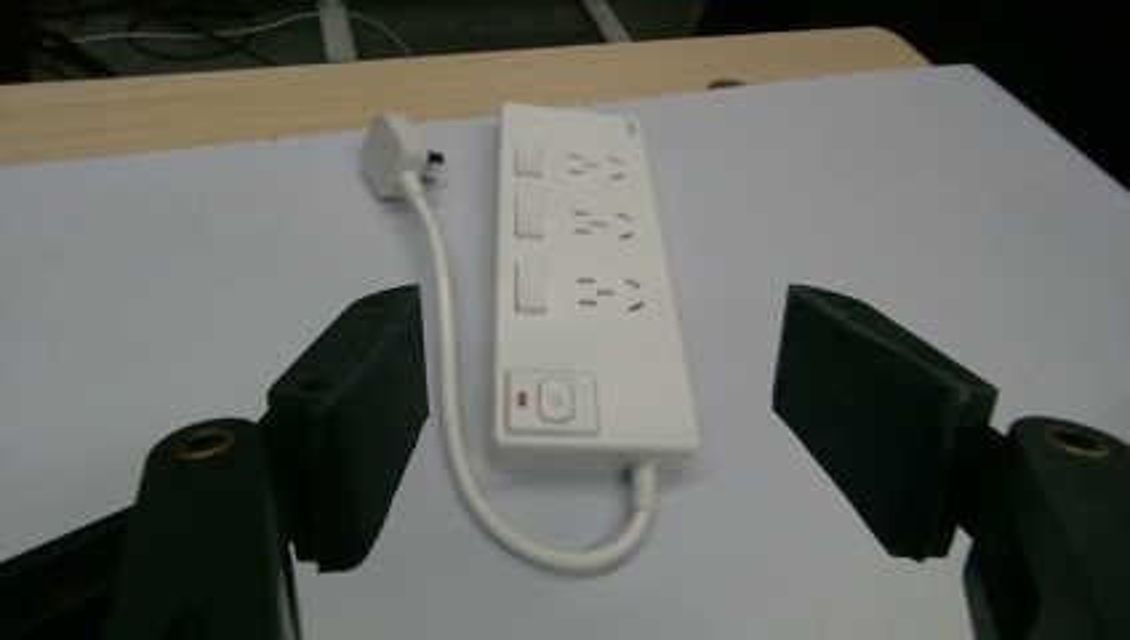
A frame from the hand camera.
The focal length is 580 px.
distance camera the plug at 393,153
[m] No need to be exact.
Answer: 0.29
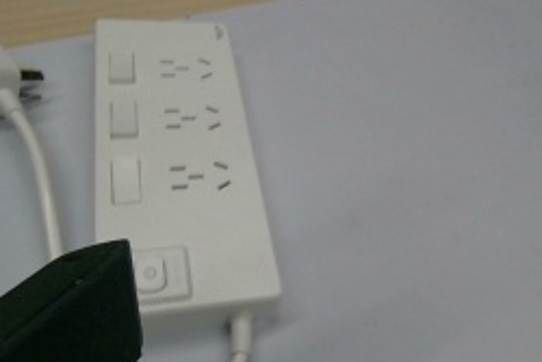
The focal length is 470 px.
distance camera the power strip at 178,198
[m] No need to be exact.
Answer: 0.24
